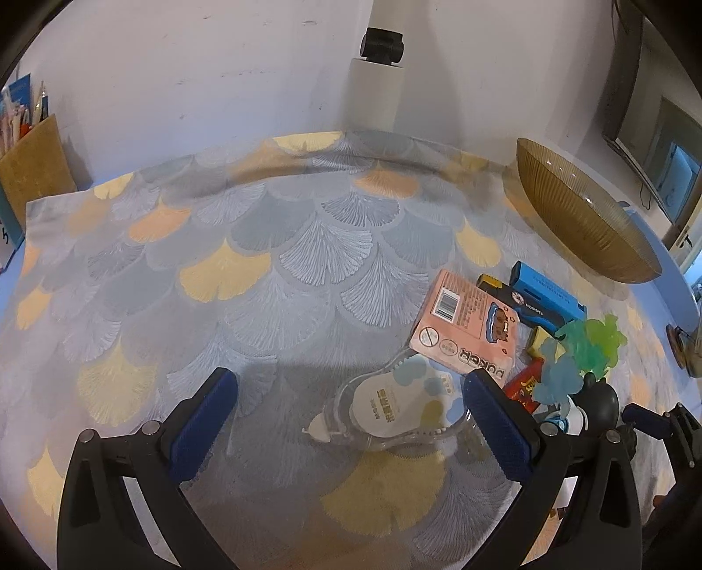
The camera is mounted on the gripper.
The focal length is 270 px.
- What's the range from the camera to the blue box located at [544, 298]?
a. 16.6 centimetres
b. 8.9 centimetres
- a
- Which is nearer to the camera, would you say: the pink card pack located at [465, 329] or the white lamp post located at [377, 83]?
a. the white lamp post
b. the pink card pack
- b
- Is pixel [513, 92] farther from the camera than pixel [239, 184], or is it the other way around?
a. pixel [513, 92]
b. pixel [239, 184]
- a
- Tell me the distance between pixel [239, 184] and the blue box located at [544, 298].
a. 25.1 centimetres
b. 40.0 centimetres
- a
